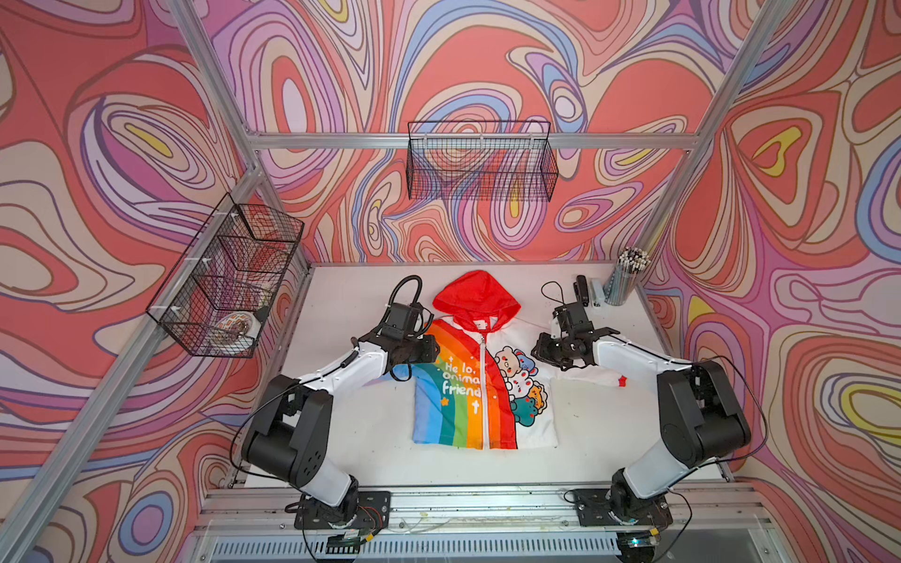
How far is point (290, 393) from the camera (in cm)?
49.0
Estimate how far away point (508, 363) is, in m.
0.969
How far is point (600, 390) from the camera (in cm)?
90.9
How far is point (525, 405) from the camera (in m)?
0.898
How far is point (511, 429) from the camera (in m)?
0.855
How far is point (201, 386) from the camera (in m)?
0.770
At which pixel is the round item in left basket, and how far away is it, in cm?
(234, 327), 74.8 cm
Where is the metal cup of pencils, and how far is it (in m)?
(619, 285), 1.046 m
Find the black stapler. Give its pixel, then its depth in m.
(582, 292), 1.101 m
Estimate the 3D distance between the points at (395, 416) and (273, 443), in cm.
47.5
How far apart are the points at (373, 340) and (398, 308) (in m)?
0.095
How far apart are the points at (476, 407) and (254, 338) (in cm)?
52.9
